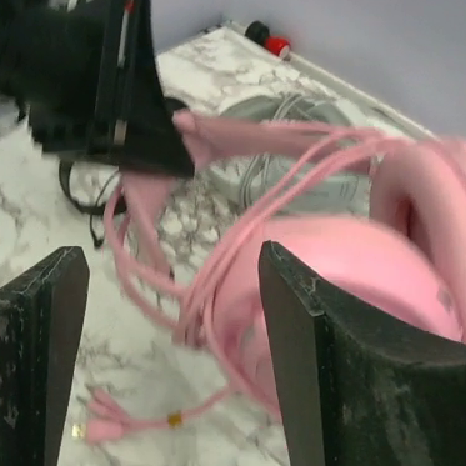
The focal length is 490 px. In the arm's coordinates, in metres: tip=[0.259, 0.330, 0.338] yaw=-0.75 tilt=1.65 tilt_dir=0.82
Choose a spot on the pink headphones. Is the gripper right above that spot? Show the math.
Pink headphones: pixel (446, 255)
Spot straight below the gripper: below the picture
Gap right in the picture ~ 0.113 m
Gap up in the picture ~ 0.031 m
Picture right, in the arm's axes = (cos(yaw), sin(yaw)) = (cos(-0.75), sin(-0.75)) = (0.732, -0.682)
Picture up, in the arm's axes = (-sin(yaw), cos(yaw)) = (0.682, 0.732)
Move = gap right * picture right + gap up * picture up = 0.113 * (0.732, -0.682) + 0.031 * (0.682, 0.732) = (0.104, -0.054) m
Target = tip + move = (0.259, 0.330) + (0.104, -0.054) = (0.363, 0.276) m
Distance to move = sqrt(0.104**2 + (-0.054)**2) = 0.117 m
Lined up (within 0.02 m)? 0.117 >= 0.02, so no
